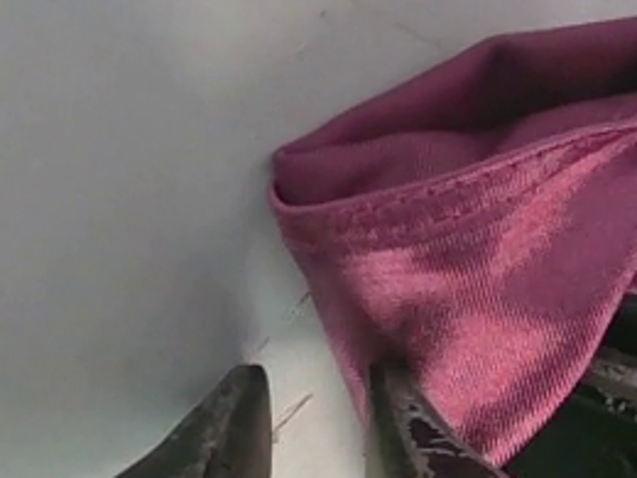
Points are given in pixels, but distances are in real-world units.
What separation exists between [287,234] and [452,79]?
37 mm

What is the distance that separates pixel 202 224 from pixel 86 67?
0.03 metres

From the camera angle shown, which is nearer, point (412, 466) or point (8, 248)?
point (412, 466)

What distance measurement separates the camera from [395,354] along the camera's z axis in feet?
0.47

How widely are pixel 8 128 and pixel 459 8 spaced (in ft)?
0.24

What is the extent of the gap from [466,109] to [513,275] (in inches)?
1.15

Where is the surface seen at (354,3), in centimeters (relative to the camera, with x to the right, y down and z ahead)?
(0.5, -3.2, 14.6)

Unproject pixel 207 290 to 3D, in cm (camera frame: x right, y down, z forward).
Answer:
(-1.5, 0.7, 14.3)

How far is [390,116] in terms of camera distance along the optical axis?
0.504ft

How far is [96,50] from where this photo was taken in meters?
0.12

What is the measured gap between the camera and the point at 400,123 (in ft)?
0.51

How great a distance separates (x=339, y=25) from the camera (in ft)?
0.48

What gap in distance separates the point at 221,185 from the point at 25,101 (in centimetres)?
3.0

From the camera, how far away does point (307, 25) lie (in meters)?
0.14

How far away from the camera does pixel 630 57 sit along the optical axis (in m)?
0.16

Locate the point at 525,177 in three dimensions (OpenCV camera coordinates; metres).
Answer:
(0.028, -0.008, 0.142)

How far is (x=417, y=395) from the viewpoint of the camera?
12.7 centimetres

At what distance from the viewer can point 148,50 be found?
0.418ft

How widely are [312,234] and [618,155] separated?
4.4cm
